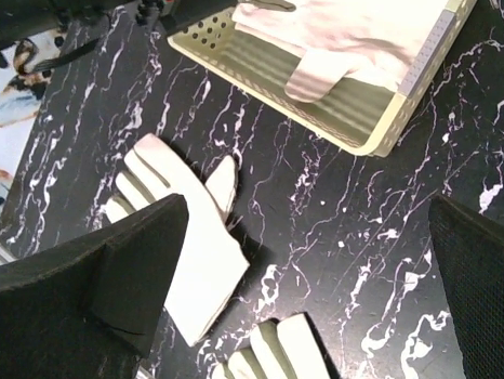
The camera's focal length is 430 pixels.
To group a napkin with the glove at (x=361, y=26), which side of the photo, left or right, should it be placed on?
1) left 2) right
2
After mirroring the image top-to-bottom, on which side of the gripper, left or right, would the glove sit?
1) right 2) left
1
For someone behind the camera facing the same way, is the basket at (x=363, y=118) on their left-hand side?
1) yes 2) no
2
